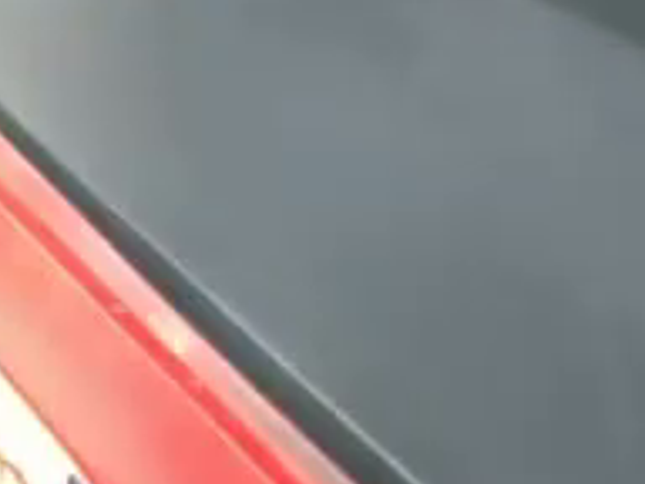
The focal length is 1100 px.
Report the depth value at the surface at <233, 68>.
Roughly 0.289 m from the viewpoint.
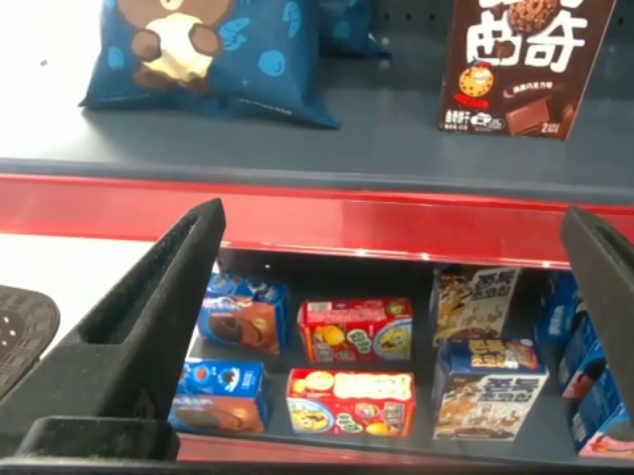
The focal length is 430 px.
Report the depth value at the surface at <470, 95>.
Roughly 0.278 m from the viewpoint.
